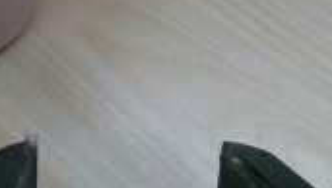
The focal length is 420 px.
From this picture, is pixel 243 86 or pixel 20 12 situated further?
pixel 243 86

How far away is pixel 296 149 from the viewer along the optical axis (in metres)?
0.169

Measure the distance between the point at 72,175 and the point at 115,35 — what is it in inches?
2.53

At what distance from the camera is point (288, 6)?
8.17 inches

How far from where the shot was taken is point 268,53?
0.627 ft

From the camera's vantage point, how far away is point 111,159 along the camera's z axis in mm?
150

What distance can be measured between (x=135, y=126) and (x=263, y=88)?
5.6 centimetres

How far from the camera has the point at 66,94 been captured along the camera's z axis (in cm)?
16.0

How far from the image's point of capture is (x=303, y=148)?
17.0cm

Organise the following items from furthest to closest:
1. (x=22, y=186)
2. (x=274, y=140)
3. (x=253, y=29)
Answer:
(x=253, y=29), (x=274, y=140), (x=22, y=186)

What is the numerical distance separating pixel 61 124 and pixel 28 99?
16 mm

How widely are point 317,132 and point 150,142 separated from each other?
6.6 centimetres

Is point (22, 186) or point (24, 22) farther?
point (24, 22)

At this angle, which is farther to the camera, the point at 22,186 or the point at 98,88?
the point at 98,88

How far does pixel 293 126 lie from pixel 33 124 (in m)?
0.100

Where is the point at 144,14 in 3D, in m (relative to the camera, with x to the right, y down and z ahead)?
(-0.010, -0.034, 0.188)

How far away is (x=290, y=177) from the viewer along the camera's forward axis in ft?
0.279

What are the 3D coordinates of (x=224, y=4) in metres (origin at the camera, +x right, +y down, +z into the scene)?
(0.024, -0.039, 0.200)

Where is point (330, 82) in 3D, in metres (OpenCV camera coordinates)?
(0.067, -0.004, 0.190)

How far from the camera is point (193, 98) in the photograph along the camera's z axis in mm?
171

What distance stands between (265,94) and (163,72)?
41 millimetres

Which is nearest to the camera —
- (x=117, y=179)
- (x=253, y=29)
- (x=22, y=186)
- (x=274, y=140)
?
(x=22, y=186)

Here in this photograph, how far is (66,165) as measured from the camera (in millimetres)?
145
